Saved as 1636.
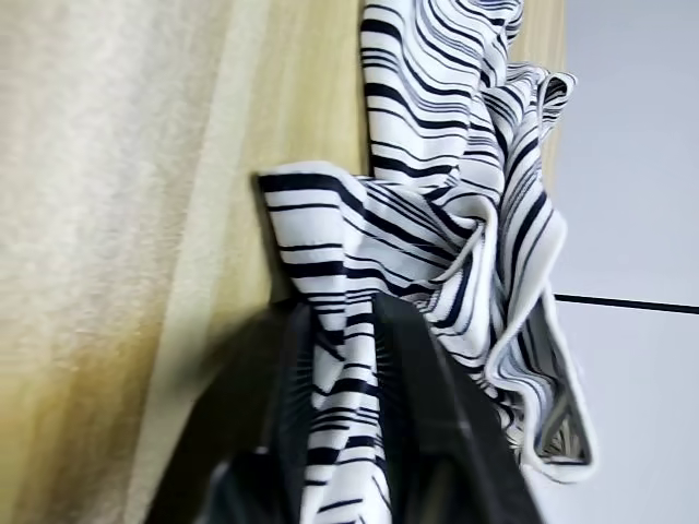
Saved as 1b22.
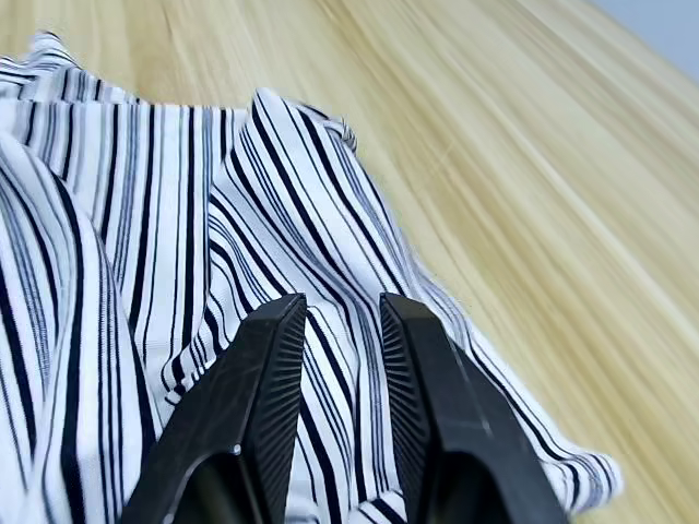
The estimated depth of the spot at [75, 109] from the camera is 18.0cm.
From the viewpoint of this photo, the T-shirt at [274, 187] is 17.9cm away.
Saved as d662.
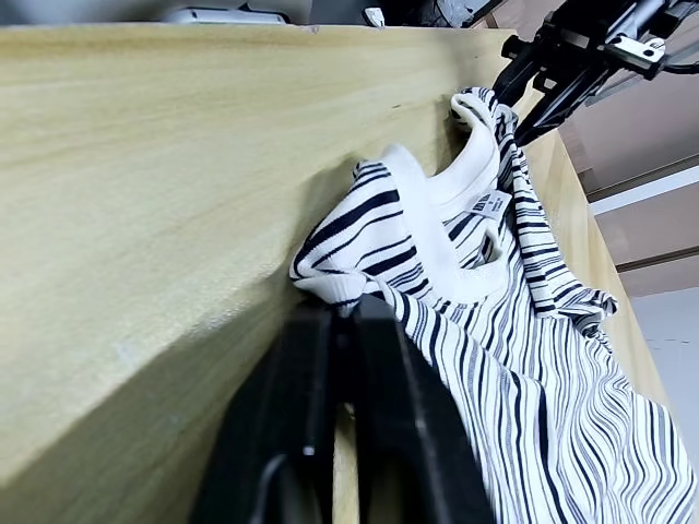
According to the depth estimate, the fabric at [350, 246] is 9.5cm from the camera.
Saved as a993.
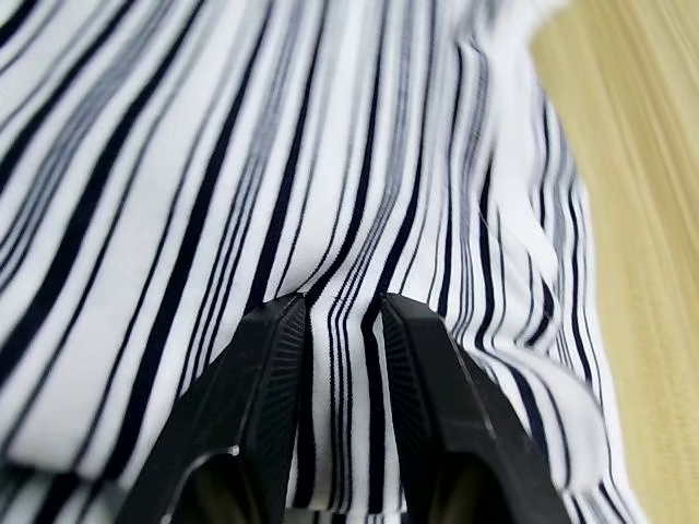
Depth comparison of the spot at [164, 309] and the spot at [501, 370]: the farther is the spot at [501, 370].
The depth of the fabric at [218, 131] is 9.0cm.
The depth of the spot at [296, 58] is 10.6cm.
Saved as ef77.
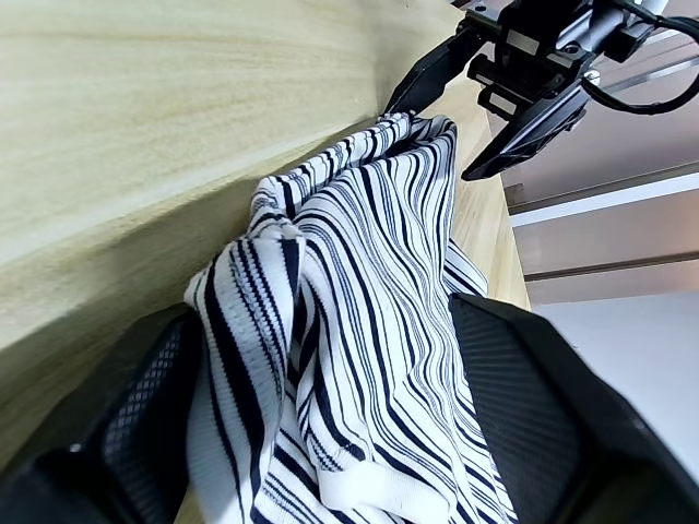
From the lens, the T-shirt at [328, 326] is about 11.0cm away.
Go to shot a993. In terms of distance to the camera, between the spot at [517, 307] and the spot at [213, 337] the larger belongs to the spot at [517, 307].
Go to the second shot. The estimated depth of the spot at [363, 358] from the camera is 14.8cm.
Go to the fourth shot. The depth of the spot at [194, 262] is 8.2cm.
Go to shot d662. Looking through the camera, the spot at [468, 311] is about 14.8cm away.
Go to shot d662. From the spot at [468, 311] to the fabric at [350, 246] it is 7.8cm.
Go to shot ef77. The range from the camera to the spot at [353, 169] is 15.7cm.
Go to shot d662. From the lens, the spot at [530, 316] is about 21.1cm away.
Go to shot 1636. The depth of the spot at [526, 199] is 13.9cm.
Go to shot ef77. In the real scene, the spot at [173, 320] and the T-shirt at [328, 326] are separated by 4.9cm, point to point.
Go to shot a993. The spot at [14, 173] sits 7.1cm from the camera.
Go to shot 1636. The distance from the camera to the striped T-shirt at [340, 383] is 10.0cm.
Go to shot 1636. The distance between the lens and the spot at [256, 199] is 7.8cm.
